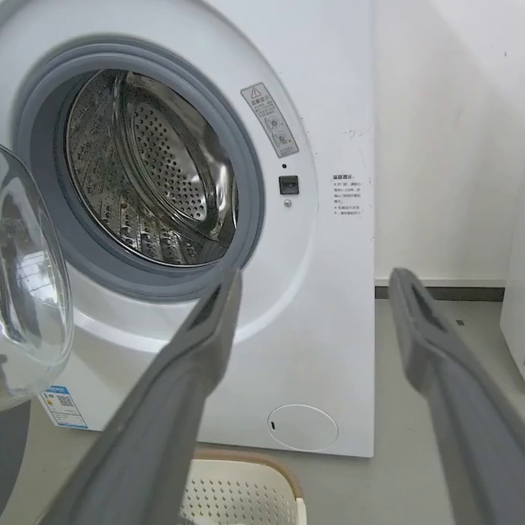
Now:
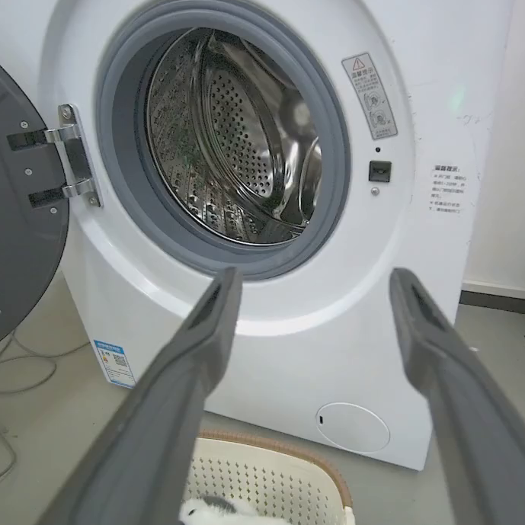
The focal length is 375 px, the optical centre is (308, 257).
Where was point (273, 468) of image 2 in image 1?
[229, 477]
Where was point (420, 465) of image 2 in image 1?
[369, 453]
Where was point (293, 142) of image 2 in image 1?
[221, 165]
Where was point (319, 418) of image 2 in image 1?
[271, 424]
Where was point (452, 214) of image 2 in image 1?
[354, 216]
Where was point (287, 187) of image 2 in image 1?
[221, 208]
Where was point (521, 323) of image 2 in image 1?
[451, 309]
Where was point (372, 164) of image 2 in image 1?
[281, 179]
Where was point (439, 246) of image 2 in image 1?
[349, 245]
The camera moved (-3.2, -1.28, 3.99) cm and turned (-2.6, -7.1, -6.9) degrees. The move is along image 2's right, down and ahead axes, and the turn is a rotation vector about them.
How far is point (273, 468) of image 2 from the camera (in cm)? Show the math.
Match in image 1: (229, 477)
Lens distortion: small
Corrected for the turn = (229, 477) rotated by (2.6, 7.1, 6.9) degrees = (254, 443)
Parallax in y = 443 - 468 = -25 px
Pixels from centre = 443 - 257 = 186 px
Depth = (focal length * move down - pixels from centre * move ahead) / parallax = (375 * (-1.28) - 186 * 3.99) / (-25) = (-480 - 742.14) / (-25) = -1222.14 / (-25) = 48.9 cm
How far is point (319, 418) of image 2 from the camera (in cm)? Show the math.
Match in image 1: (271, 424)
Lens distortion: small
Corrected for the turn = (271, 424) rotated by (2.6, 7.1, 6.9) degrees = (299, 400)
Parallax in x = 299 - 319 = -20 px
Pixels from centre = 299 - 308 = -9 px
Depth = (focal length * move right - pixels from centre * move ahead) / parallax = (375 * (-3.2) - (-9) * 3.99) / (-20) = (-1200 - (-35.91)) / (-20) = -1164.09 / (-20) = 58.2 cm
